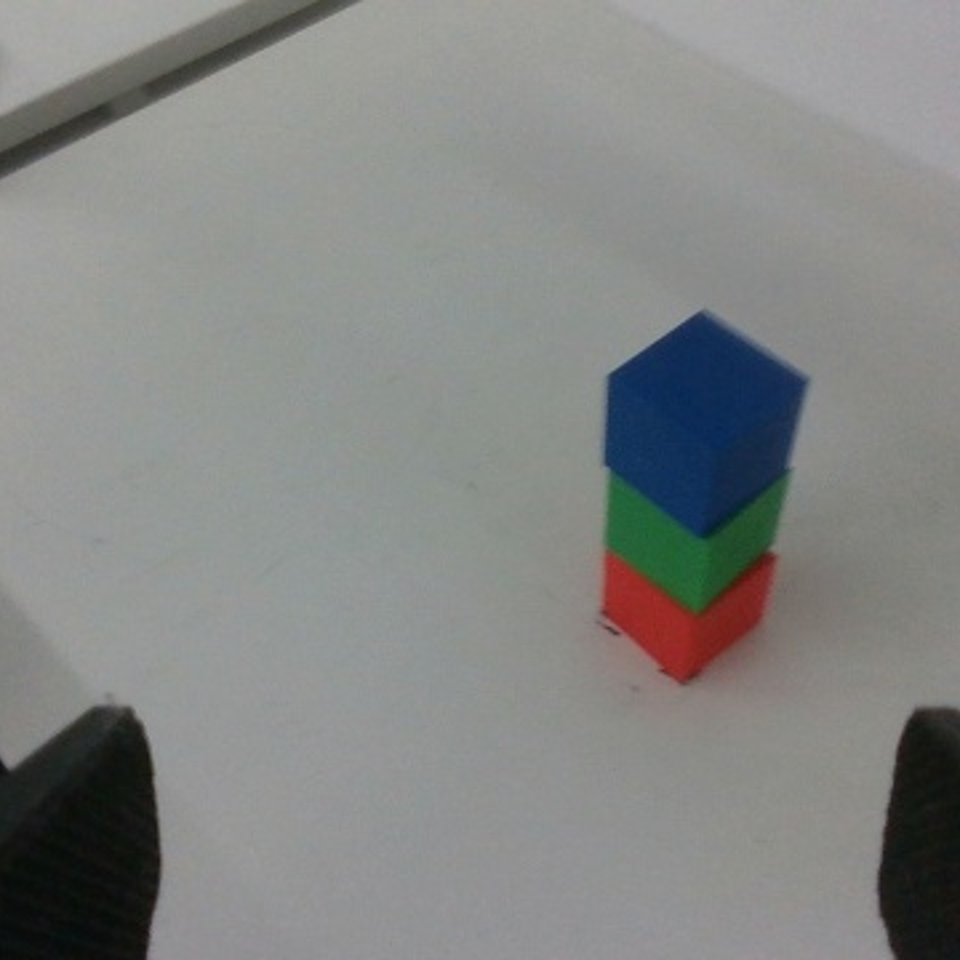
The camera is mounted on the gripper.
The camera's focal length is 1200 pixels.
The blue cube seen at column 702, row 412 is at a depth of 15.9 in.
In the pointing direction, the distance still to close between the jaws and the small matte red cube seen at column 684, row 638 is 13.2 in.
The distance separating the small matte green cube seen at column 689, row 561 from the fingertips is 13.4 in.
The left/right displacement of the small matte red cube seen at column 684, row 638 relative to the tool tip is 3.3 in right.
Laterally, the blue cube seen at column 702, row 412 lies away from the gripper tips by 2.9 in right.
